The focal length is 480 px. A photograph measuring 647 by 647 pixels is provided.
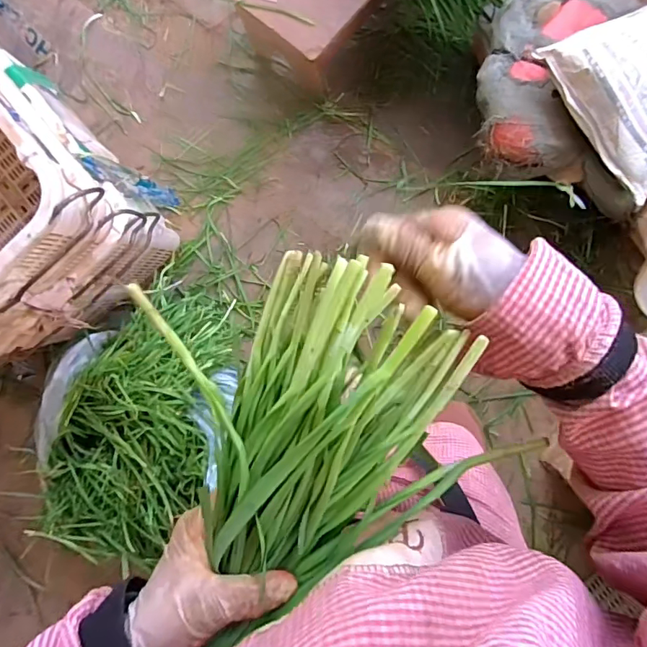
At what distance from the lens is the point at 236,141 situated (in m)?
1.227

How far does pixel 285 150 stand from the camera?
120.5cm

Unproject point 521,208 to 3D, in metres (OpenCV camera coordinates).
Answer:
(0.499, -0.296, 1.171)

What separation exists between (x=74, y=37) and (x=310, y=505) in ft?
4.845

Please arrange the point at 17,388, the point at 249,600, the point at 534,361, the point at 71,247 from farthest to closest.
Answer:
1. the point at 17,388
2. the point at 71,247
3. the point at 249,600
4. the point at 534,361

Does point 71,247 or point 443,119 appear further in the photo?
point 443,119

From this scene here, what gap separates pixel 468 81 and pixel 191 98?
2.373ft

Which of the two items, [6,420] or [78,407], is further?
[6,420]

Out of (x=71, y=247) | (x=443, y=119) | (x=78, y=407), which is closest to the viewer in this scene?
(x=71, y=247)

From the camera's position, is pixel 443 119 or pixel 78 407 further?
pixel 443 119

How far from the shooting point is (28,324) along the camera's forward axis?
911mm

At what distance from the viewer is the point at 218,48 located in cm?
123.5

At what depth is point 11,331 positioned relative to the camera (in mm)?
896

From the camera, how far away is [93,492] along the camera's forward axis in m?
1.027

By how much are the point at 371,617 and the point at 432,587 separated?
0.040 m

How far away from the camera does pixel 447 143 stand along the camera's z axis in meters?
1.165

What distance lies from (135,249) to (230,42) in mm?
663

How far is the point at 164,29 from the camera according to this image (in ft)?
4.109

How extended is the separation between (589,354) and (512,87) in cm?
82.5

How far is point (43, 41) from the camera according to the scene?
1249 mm

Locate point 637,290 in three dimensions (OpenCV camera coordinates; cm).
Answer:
(68.8, -7.8, 102.6)

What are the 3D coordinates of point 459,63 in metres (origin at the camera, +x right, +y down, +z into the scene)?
(0.349, -0.670, 1.160)

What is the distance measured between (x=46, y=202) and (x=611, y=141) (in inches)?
37.72
